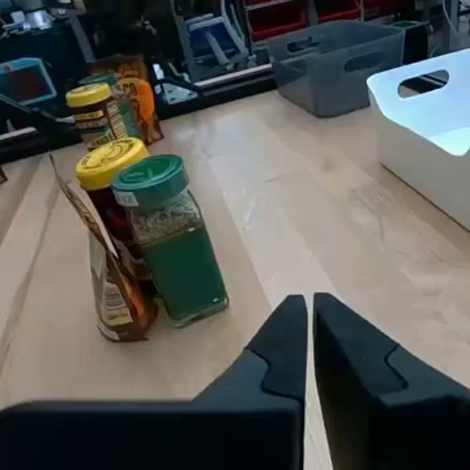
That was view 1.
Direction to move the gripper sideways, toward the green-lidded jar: left.
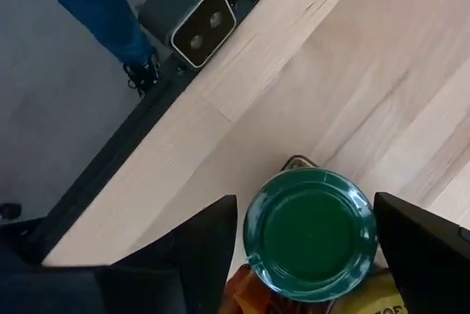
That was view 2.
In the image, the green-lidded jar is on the right.
